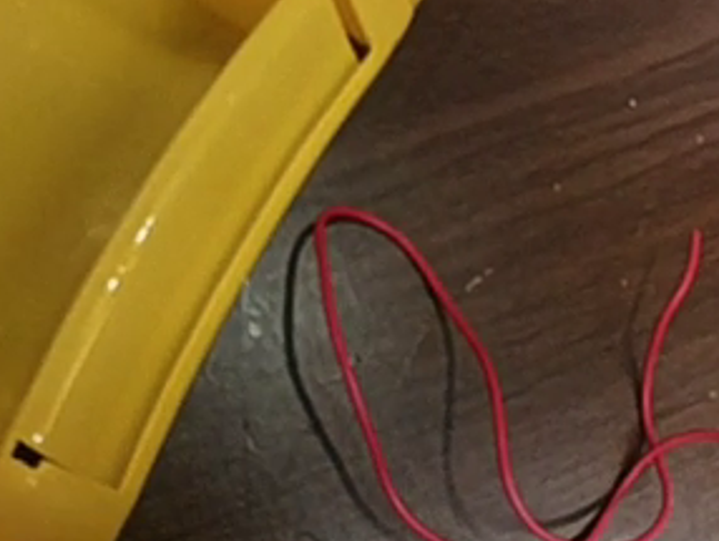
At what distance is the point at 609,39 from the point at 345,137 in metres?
0.081

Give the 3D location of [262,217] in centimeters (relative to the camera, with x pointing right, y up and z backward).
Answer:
(-1.6, 0.9, -14.0)

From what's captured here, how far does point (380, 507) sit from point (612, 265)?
8.1 centimetres

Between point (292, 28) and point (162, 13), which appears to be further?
point (162, 13)

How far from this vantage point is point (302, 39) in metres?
0.140

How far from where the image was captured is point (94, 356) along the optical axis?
0.387 ft

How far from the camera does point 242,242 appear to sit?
137 millimetres

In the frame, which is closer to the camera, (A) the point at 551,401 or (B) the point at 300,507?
(B) the point at 300,507

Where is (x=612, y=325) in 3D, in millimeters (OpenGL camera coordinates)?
(60, -13, -194)

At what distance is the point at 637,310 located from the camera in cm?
19.7

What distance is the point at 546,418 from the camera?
18.4 centimetres

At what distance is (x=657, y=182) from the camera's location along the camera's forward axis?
0.207 metres

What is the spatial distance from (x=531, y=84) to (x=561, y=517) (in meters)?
0.104

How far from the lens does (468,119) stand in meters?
0.194

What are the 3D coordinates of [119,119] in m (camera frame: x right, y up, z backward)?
(-0.050, 0.031, -0.168)

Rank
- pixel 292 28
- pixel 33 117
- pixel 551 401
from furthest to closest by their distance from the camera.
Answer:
pixel 551 401 > pixel 33 117 > pixel 292 28

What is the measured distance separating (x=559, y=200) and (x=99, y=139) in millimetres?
106

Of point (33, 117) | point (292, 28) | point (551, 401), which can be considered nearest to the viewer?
point (292, 28)

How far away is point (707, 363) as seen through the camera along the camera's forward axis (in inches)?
7.89

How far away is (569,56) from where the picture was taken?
207 mm

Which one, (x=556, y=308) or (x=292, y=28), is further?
(x=556, y=308)

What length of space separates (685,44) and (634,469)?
0.391 feet

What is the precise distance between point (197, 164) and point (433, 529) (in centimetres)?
9.2
